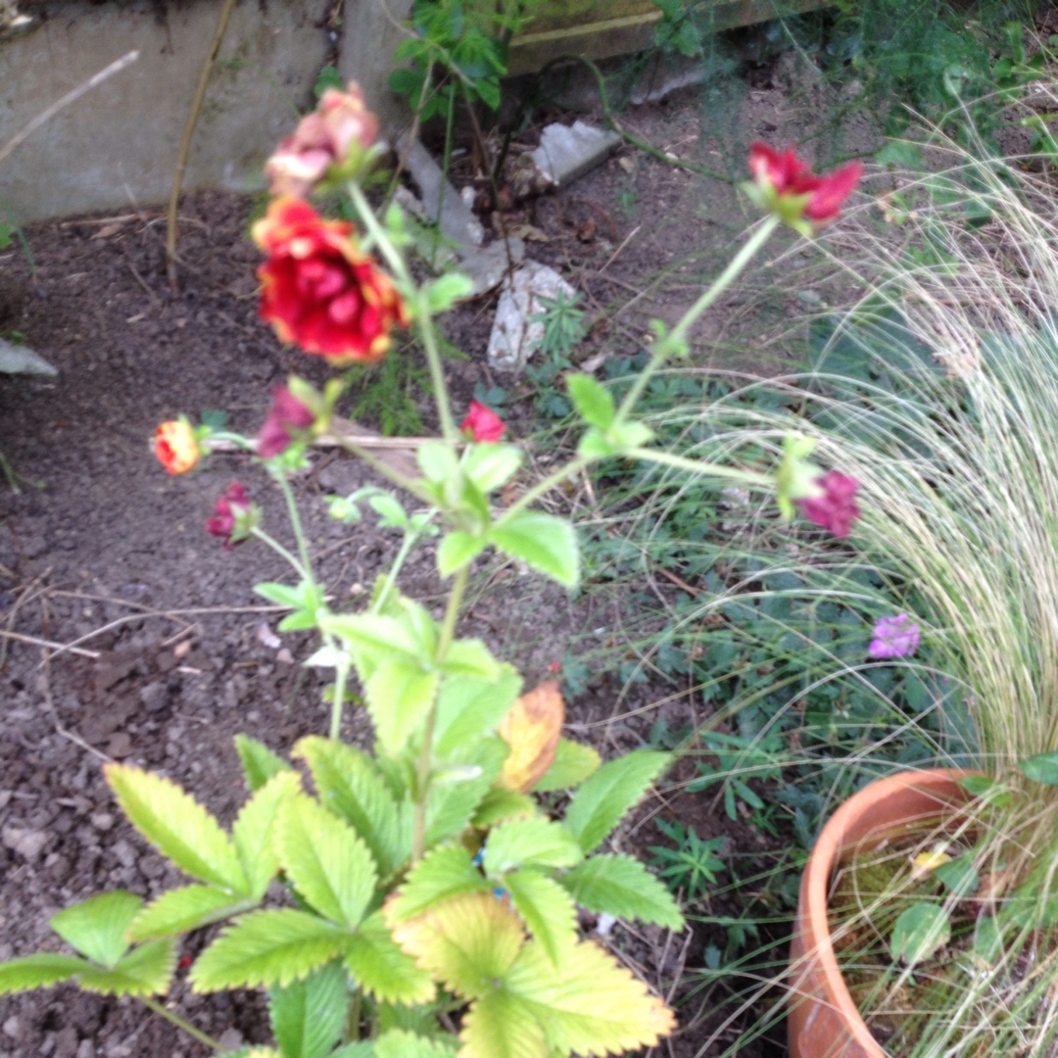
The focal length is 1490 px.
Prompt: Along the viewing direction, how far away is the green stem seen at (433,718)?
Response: Its depth is about 524 millimeters.

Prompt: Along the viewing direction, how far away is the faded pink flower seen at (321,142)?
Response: Its depth is about 442 millimeters.

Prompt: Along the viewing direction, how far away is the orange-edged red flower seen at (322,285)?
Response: Its depth is about 423 millimeters.

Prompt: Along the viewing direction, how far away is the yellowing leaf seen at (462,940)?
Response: Its depth is about 568 millimeters.

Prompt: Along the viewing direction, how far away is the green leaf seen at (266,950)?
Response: Its depth is about 570 millimeters.

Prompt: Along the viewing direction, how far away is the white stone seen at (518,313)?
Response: Its depth is about 1134 millimeters.

